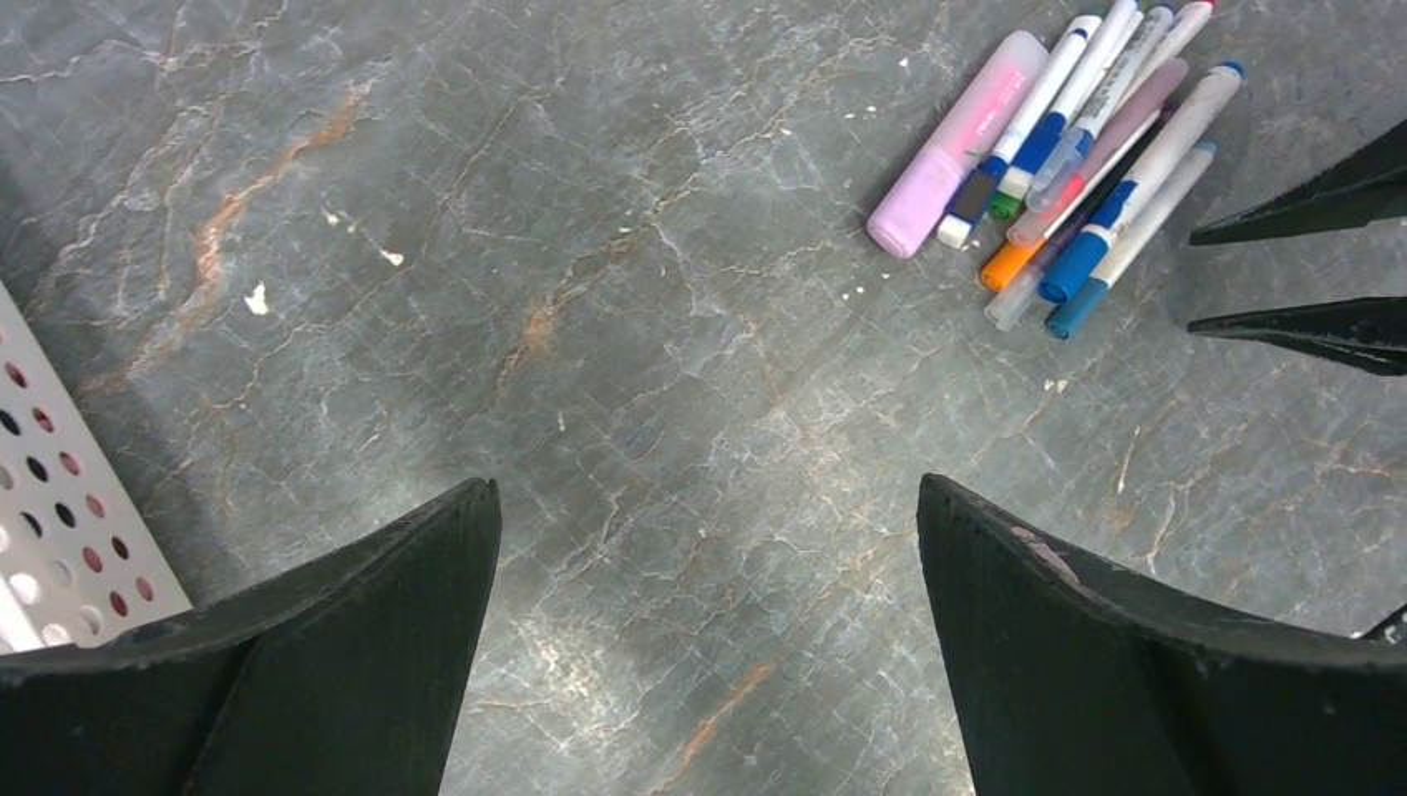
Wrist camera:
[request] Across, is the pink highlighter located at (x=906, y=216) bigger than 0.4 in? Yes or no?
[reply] Yes
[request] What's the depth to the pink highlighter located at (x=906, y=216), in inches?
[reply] Roughly 11.4 in from the viewpoint.
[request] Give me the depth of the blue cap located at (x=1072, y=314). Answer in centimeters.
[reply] Approximately 31.4 cm.
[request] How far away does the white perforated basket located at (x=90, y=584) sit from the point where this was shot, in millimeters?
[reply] The camera is 199 mm from the white perforated basket located at (x=90, y=584).
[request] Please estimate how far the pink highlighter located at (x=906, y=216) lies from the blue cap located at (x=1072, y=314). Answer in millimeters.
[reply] Around 91 mm, point to point.
